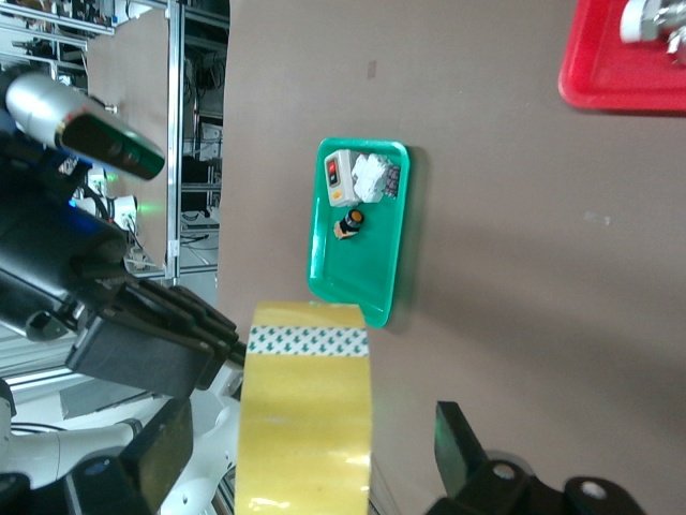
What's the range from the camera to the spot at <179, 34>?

~1.722 metres

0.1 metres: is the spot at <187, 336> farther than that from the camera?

yes

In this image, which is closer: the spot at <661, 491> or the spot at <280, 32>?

the spot at <661, 491>

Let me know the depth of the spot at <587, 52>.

~0.457 metres

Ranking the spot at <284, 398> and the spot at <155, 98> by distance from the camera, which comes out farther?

the spot at <155, 98>

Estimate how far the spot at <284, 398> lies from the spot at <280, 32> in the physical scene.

~1.065 metres

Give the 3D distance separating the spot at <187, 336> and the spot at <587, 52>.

~0.509 metres

